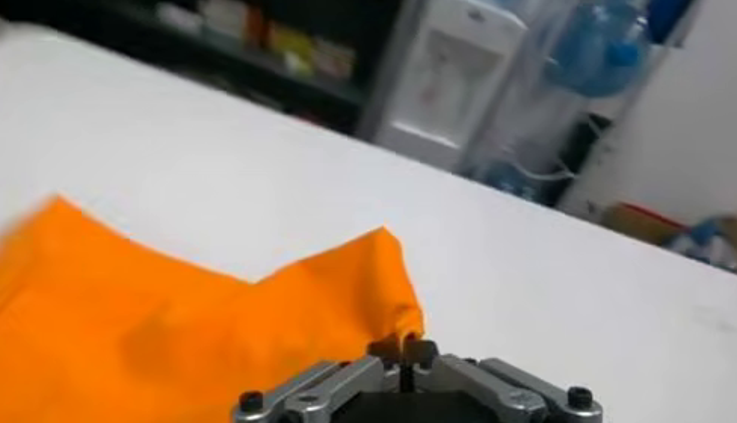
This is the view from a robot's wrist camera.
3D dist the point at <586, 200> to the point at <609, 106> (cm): 42.1
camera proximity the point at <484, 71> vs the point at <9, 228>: point at <9, 228>
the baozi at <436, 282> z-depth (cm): can't see any baozi
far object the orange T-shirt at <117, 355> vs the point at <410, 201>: point at <410, 201>
